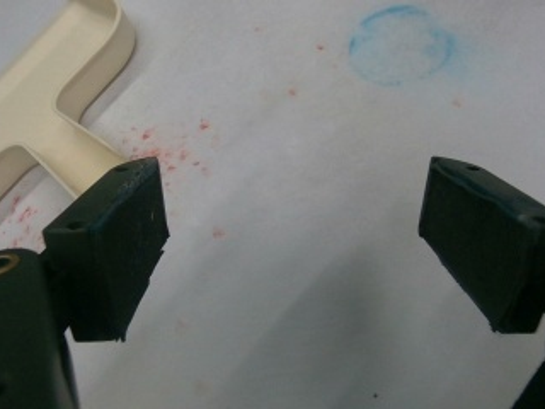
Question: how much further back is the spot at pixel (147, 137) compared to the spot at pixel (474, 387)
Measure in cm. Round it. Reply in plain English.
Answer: The gap is 8 cm.

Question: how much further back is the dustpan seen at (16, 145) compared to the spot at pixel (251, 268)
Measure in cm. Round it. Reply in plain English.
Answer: The gap is 4 cm.

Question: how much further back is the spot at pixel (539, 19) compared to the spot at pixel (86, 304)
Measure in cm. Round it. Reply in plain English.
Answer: The gap is 8 cm.

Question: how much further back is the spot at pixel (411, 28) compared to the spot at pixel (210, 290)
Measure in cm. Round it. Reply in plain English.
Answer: The gap is 3 cm.

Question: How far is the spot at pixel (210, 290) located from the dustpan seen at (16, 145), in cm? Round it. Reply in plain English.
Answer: Just about 13 cm.

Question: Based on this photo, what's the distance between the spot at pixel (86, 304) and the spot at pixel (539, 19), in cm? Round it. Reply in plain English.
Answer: Straight line: 20 cm.

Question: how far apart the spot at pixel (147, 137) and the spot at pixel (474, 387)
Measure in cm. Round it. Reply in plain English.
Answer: I'd say 17 cm.

